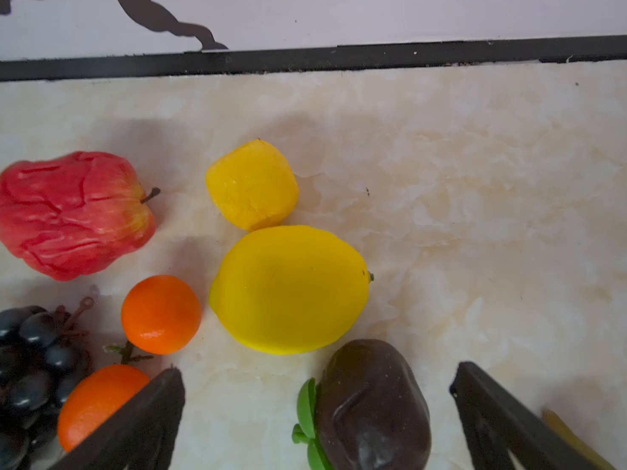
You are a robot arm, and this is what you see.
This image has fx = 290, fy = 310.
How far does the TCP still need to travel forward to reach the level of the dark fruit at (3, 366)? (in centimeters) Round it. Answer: That'd be 4 centimeters.
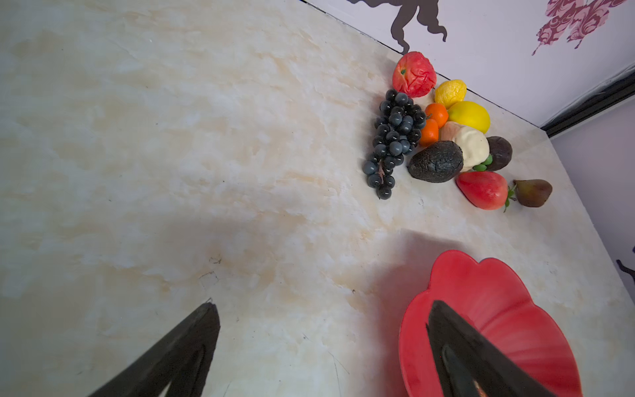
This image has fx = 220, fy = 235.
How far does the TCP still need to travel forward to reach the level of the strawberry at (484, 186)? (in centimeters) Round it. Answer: That'd be 26 centimeters.
